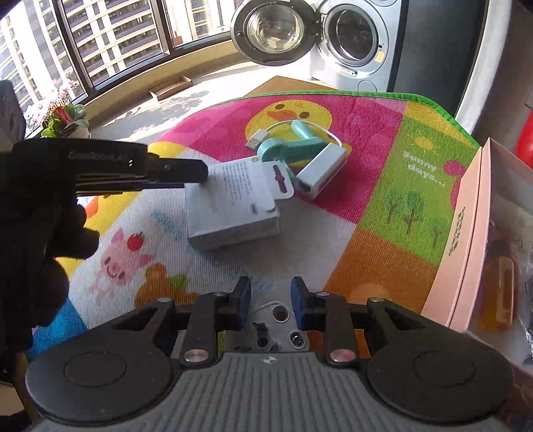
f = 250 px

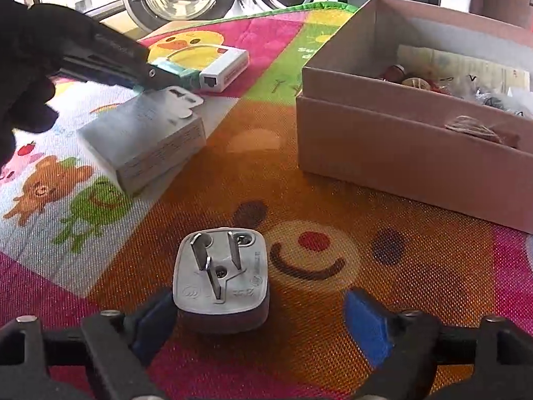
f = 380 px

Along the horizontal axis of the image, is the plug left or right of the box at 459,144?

Left.

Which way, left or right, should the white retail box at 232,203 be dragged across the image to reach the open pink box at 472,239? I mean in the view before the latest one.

Right.

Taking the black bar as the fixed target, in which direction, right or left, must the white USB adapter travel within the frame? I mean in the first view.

Left.

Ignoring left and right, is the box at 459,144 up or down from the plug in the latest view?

Up.

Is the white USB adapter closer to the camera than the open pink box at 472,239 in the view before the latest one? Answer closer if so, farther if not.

Farther.

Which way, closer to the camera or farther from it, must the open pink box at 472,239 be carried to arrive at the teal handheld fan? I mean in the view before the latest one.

Farther.

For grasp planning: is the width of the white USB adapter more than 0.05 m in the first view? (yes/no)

No.

